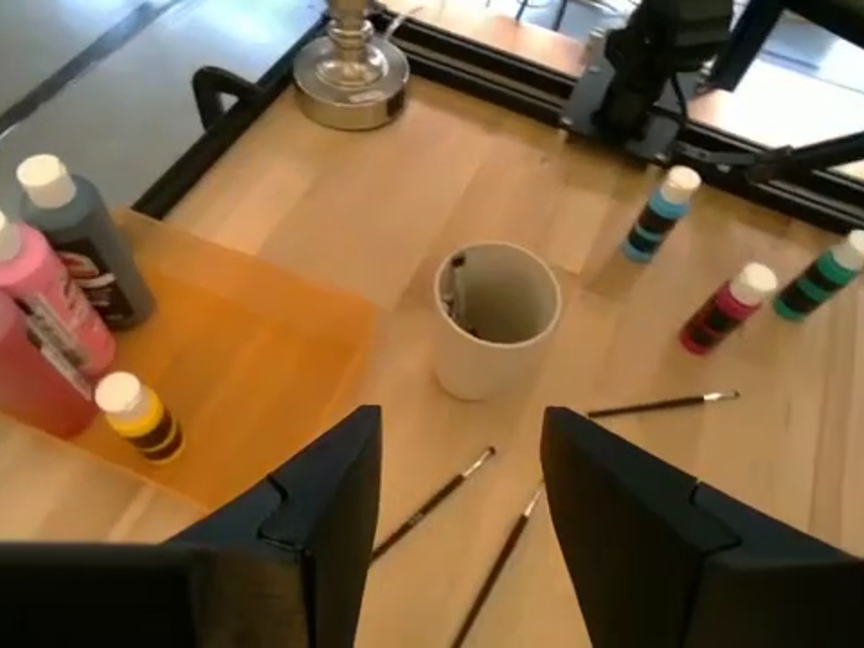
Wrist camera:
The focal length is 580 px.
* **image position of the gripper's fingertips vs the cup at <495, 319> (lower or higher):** lower
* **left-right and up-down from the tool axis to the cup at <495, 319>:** 6 cm right, then 9 cm down
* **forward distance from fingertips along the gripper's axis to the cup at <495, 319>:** 34 cm
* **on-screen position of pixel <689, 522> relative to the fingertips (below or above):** below
